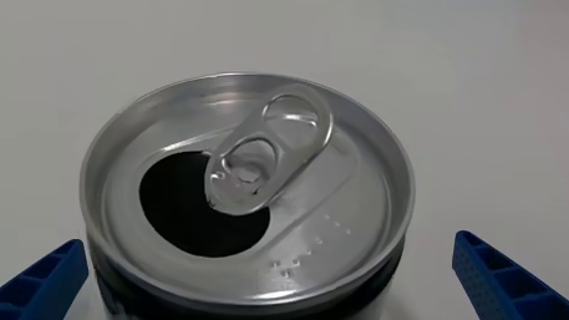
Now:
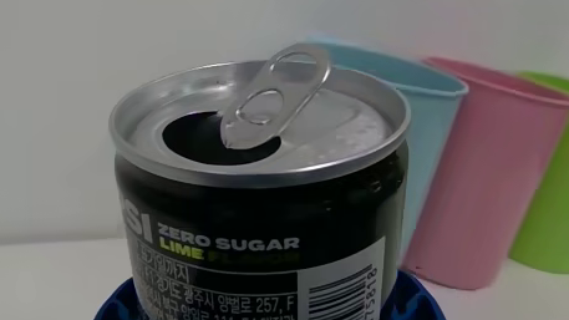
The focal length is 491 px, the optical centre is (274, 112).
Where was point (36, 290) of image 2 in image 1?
out of view
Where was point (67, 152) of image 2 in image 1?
out of view
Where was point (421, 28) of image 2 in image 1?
out of view
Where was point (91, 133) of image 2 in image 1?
out of view
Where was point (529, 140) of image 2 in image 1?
out of view
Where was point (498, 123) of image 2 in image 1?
out of view
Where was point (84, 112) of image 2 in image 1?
out of view
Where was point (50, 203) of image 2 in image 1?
out of view
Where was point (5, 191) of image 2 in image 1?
out of view
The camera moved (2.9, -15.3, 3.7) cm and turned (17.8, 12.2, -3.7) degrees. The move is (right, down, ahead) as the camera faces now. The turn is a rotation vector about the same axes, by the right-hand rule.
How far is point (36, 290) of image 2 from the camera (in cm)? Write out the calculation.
Same point in image 1: out of view, so can't triangulate
Depth ≈ 40.6 cm
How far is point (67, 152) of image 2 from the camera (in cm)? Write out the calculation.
Same point in image 1: out of view, so can't triangulate
Depth ≈ 45.0 cm
